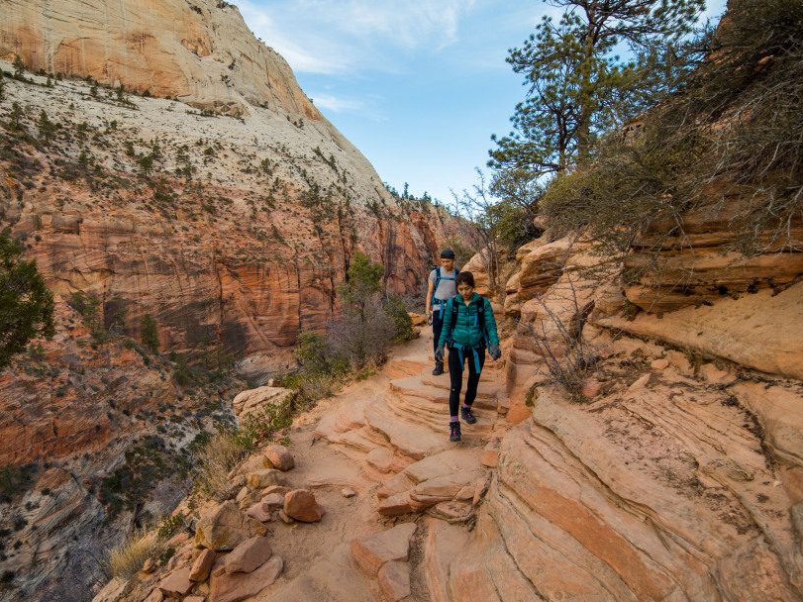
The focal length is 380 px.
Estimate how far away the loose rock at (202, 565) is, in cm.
295.7
